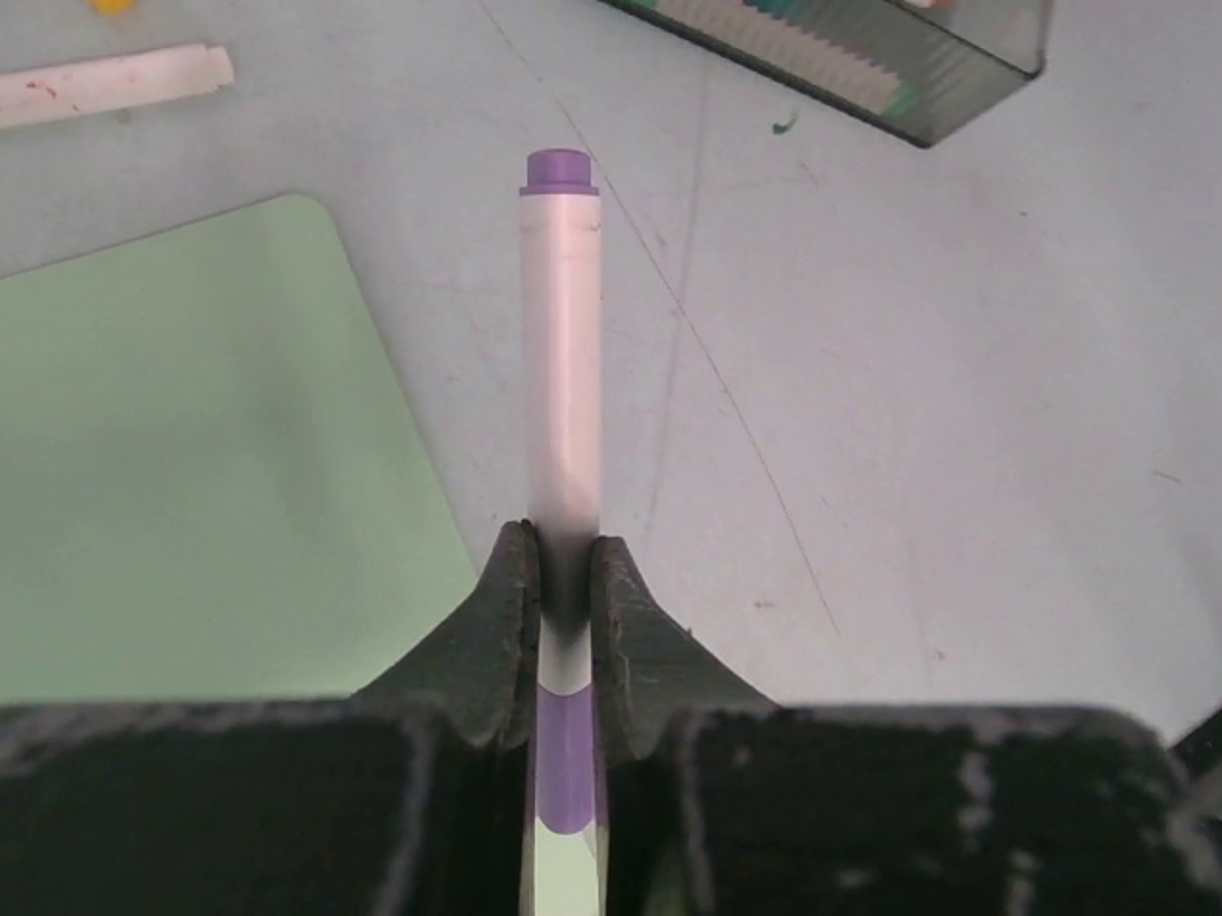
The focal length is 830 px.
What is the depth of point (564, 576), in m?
0.12
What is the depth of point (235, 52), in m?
0.24
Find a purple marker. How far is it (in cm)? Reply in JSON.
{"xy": [560, 212], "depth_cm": 12.6}
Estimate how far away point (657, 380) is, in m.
0.26
